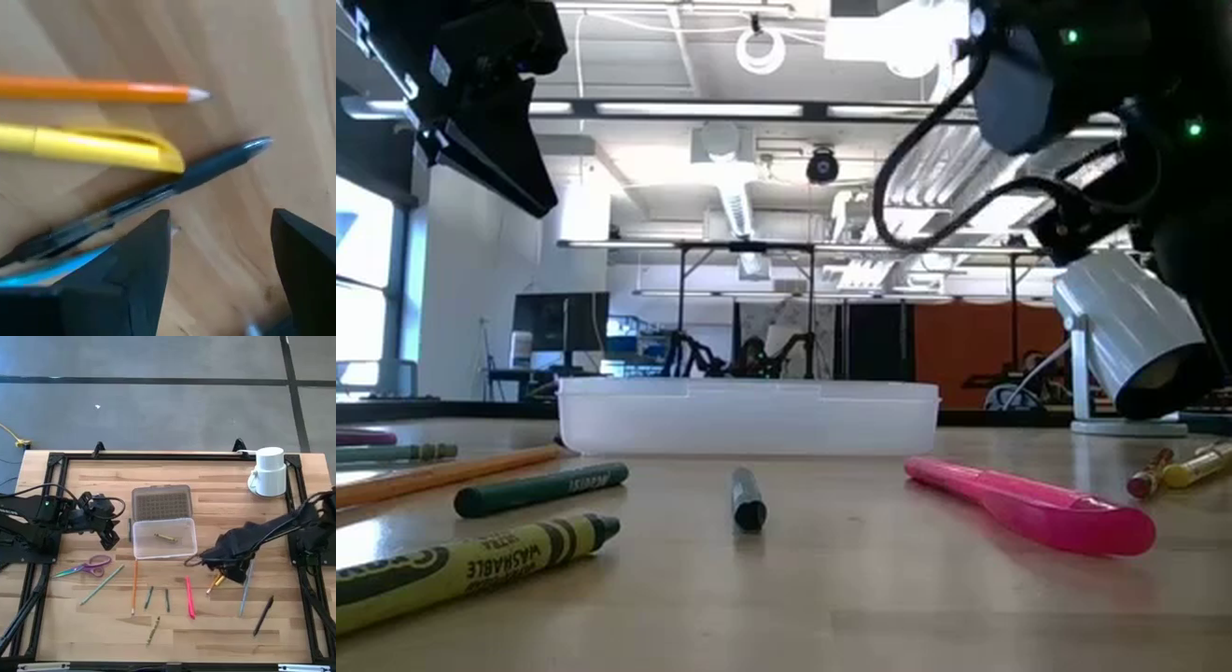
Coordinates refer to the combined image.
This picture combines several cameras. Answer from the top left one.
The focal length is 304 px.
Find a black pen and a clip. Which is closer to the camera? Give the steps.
Black pen: pixel (141, 202), depth ≈ 14.8 cm
Clip: pixel (38, 140), depth ≈ 11.6 cm
Comparison: 11.6 < 14.8
Closer: clip
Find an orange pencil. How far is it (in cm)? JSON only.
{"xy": [49, 89], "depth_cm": 11.3}
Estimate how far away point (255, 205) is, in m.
0.180
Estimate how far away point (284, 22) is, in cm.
13.4
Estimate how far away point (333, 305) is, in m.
0.066
